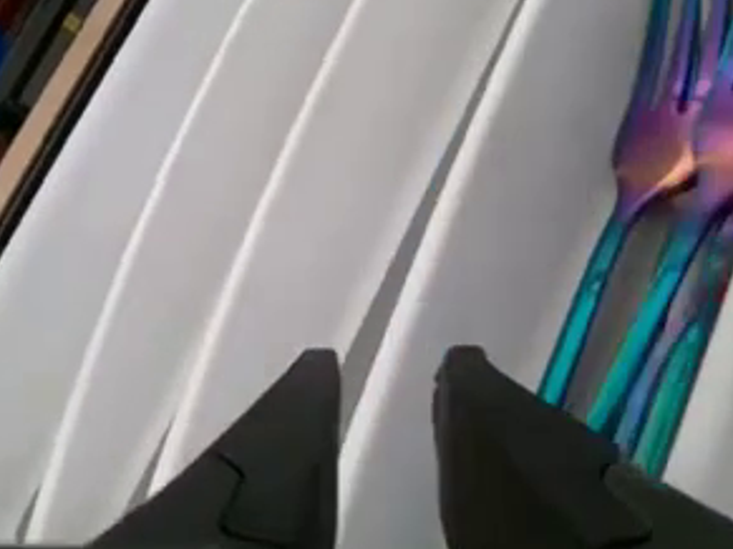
Input: Range to the spot at (731, 290) in inches?
Output: The depth is 4.8 inches.
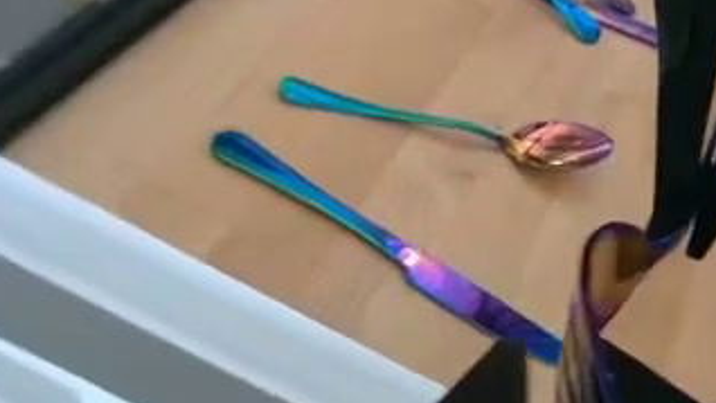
Input: Range to the spot at (568, 75) in inches?
Output: The depth is 19.6 inches.
